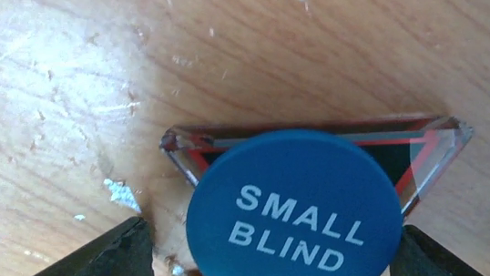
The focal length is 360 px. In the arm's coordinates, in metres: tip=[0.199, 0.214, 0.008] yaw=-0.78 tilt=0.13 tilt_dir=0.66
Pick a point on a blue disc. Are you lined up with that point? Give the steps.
Blue disc: at (294, 220)
Going straight down, the gripper lands at: (276, 236)
Gap right in the image: about 0.004 m
Gap up in the image: about 0.015 m
Image right, in the arm's axes = (cos(yaw), sin(yaw)) = (cos(-0.78), sin(-0.78)) = (0.711, -0.703)
Image up, in the arm's axes = (-sin(yaw), cos(yaw)) = (0.703, 0.711)
Move = gap right * image right + gap up * image up = 0.004 * (0.711, -0.703) + 0.015 * (0.703, 0.711) = (0.013, 0.008) m
Target = tip + move = (0.199, 0.214) + (0.013, 0.008) = (0.212, 0.222) m
Length of the move = sqrt(0.013^2 + 0.008^2) = 0.015 m
Lined up (within 0.02 m)? 0.015 < 0.02, so yes
